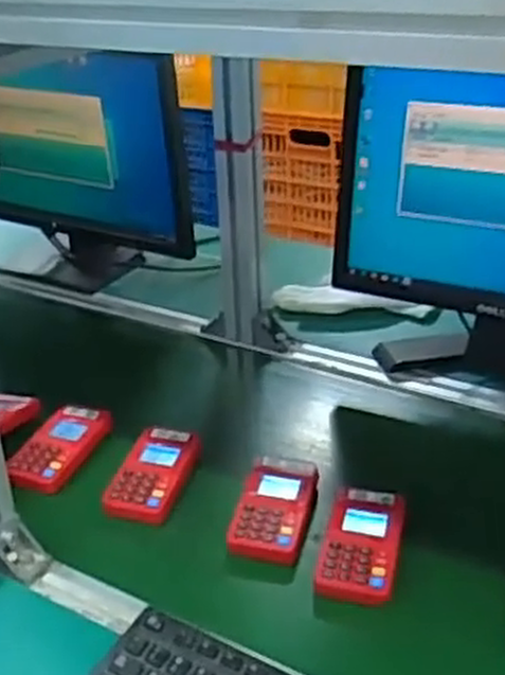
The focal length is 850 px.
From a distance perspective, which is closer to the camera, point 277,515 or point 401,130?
point 277,515

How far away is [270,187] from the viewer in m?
1.956

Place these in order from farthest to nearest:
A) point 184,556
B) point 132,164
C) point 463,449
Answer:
point 132,164 → point 463,449 → point 184,556

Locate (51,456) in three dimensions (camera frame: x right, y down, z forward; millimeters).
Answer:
(-201, 118, 838)

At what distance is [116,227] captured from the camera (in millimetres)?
1179

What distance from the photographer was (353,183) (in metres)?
0.951

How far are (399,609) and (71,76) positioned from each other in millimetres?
727

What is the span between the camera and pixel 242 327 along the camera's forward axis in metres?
1.045

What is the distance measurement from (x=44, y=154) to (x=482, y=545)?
0.734 m

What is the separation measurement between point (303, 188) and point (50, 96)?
940mm

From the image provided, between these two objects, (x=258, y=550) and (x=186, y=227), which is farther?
(x=186, y=227)

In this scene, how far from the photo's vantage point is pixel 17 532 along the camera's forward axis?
72.8 centimetres

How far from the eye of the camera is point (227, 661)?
60.6 cm

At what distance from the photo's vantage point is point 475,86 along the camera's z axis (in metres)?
0.861

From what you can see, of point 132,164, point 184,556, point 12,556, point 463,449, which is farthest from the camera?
point 132,164

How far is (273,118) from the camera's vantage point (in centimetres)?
188.3

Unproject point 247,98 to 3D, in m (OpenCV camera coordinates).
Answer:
(-0.006, -0.260, 0.915)

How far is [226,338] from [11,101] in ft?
1.372

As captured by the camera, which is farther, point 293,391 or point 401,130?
point 293,391

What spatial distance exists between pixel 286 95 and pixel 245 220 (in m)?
0.956

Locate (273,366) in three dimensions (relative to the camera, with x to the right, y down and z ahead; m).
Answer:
(0.025, 0.034, 1.043)

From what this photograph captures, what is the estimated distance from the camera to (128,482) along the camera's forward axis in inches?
31.46

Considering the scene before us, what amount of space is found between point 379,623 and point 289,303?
0.448 meters
